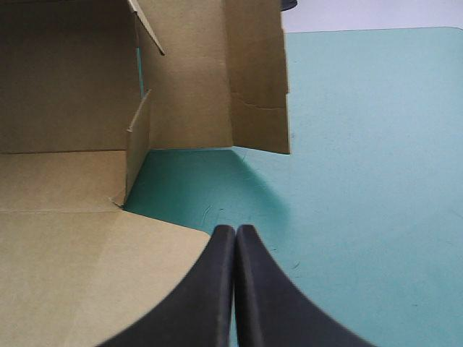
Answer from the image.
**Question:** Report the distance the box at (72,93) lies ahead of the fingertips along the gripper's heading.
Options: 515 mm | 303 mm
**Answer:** 303 mm

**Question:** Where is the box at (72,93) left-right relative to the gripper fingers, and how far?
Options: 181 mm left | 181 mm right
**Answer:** 181 mm left

